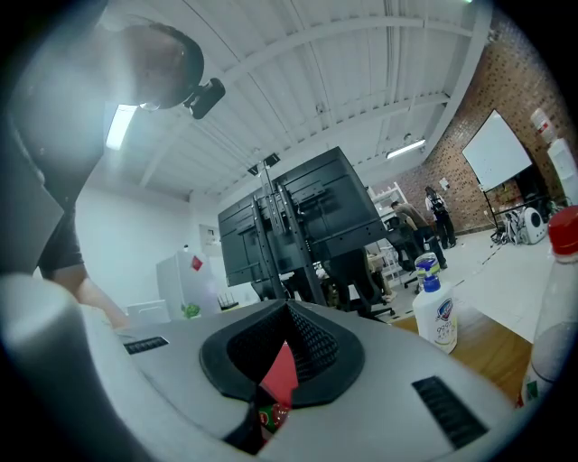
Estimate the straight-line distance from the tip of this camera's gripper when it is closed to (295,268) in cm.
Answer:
72.7

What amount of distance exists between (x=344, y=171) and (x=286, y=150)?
6.532ft

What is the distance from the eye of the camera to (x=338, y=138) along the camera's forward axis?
2406 millimetres

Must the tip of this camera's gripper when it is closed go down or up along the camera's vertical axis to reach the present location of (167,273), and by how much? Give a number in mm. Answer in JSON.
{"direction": "down", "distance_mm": 476}

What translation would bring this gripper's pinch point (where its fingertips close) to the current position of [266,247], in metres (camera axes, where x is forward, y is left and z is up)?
(0.701, 0.122, -0.048)

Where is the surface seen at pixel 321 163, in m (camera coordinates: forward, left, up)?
(0.913, -0.235, 0.484)

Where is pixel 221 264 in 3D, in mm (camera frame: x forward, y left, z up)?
(2394, 1260, -644)

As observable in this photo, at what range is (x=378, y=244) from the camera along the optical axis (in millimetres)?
4157

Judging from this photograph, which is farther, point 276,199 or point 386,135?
point 386,135

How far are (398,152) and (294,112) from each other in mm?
2709

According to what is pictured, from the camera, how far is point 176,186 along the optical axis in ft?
7.087

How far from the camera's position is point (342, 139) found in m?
2.457

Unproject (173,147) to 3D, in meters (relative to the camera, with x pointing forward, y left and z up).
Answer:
(1.496, 1.712, 1.248)

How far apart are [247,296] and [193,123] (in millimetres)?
3082

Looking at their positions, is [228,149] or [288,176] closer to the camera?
[288,176]

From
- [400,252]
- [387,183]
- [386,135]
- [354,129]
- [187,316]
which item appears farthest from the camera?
[387,183]

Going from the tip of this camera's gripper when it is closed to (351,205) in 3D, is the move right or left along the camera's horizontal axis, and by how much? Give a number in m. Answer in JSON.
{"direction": "right", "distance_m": 0.388}

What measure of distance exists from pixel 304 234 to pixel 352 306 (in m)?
1.105

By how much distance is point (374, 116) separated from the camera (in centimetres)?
184.4

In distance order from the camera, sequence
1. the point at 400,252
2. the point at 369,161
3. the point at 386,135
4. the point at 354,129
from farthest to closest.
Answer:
the point at 369,161
the point at 386,135
the point at 354,129
the point at 400,252

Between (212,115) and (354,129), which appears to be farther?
(354,129)

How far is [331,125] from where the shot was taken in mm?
2100

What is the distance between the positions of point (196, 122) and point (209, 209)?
5.636 ft

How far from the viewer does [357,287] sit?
1316 millimetres

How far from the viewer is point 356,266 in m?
1.327

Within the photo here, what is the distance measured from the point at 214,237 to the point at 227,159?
1.505 m

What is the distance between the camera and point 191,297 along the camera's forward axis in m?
1.281
